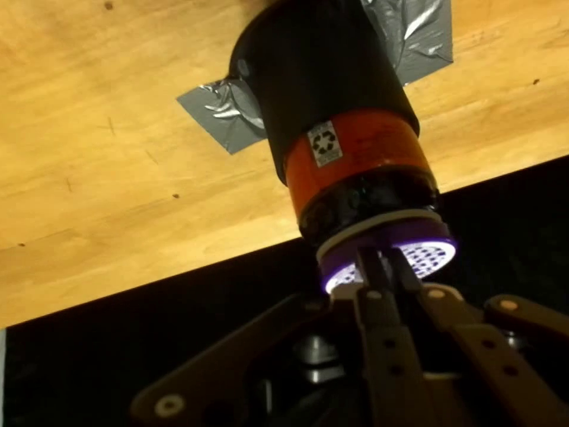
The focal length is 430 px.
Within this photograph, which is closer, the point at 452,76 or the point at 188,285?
the point at 452,76

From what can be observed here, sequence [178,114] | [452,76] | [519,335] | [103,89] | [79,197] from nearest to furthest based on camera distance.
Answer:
[519,335] → [103,89] → [178,114] → [452,76] → [79,197]

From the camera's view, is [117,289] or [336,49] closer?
[336,49]

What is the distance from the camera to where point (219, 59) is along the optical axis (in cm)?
24.5

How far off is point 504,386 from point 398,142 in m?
0.133

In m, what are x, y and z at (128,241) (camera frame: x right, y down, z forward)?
(-0.147, 0.027, 0.416)

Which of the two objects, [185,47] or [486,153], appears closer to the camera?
[185,47]

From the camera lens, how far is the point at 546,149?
0.457m

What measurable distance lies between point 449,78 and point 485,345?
26.1 centimetres

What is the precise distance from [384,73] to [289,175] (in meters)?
0.072

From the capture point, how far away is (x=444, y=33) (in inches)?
10.56

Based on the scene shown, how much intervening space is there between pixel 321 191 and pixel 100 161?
0.586ft

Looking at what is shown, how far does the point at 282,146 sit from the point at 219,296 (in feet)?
2.000

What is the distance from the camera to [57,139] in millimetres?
273

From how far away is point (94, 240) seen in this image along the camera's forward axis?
400mm

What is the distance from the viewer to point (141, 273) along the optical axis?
0.497m

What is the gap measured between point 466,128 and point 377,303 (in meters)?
0.308

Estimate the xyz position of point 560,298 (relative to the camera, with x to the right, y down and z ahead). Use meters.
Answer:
(0.440, 0.136, 0.676)

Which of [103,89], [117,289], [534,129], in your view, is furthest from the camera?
[117,289]

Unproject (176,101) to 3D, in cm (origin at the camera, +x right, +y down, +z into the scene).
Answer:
(-6.6, -6.8, 26.7)

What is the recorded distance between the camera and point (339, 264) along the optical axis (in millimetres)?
180

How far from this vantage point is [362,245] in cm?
17.8

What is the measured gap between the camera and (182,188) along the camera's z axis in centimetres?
35.4
